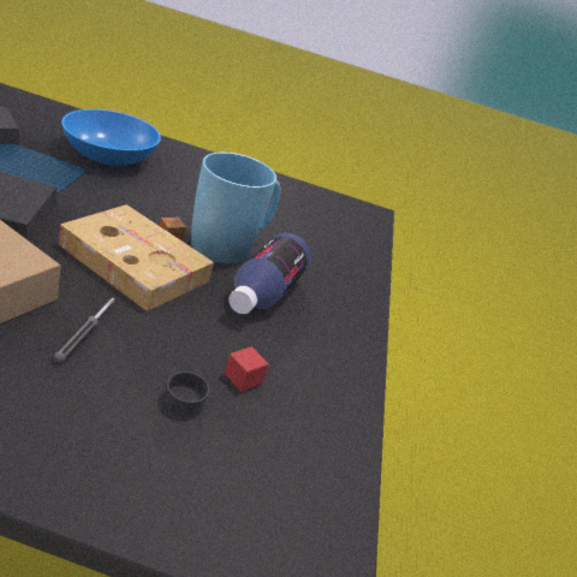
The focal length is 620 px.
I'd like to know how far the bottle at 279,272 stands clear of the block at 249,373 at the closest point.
approx. 66 mm
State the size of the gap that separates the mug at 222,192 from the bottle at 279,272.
approx. 19 mm
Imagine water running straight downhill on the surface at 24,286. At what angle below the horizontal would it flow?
approx. 90°
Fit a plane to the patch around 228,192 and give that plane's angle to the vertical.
approx. 0°
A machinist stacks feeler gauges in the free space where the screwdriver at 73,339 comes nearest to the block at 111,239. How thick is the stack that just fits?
approx. 23 mm
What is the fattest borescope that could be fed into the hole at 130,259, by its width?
approx. 20 mm
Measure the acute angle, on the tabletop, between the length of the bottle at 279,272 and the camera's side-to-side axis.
approx. 67°
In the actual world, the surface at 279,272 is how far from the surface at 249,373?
approx. 160 mm
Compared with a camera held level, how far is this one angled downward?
approx. 32°
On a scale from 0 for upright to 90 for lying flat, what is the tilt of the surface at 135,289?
approx. 1°
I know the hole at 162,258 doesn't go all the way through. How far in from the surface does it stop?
approx. 4 mm
